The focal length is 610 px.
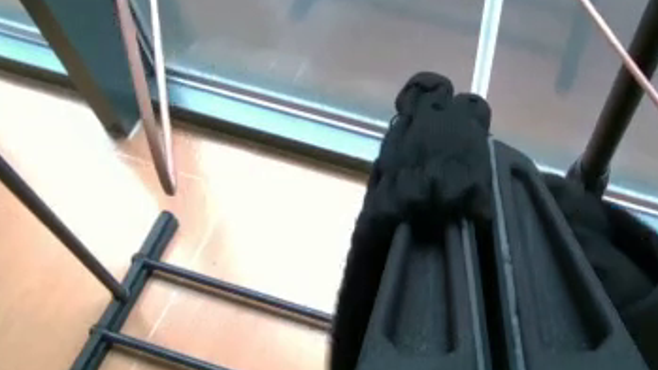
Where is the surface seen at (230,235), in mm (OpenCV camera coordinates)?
(-209, 110, 1388)

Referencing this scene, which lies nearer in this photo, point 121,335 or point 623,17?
point 623,17

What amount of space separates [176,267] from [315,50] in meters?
0.542

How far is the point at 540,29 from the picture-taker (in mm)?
1009

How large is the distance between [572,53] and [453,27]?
0.719 feet

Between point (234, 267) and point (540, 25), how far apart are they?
0.792m

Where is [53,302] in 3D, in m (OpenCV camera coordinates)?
(-0.557, 0.242, 1.347)

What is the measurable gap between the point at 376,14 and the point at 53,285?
0.874m

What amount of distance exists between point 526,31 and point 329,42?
424 mm

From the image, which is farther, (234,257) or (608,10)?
(234,257)

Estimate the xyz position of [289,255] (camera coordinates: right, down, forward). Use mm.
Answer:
(-80, 153, 1346)

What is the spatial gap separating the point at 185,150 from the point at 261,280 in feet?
1.331

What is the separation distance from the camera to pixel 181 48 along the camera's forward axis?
1516mm

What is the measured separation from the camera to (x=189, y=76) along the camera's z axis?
157.8cm

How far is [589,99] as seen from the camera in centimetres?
109.8

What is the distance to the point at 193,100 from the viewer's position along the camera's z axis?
1.539m

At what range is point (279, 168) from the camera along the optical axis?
1475 mm

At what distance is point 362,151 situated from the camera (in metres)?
1.415

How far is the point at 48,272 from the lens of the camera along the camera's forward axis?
138.7 centimetres

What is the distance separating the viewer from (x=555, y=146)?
4.094 feet

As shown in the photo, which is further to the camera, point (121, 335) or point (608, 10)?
point (121, 335)
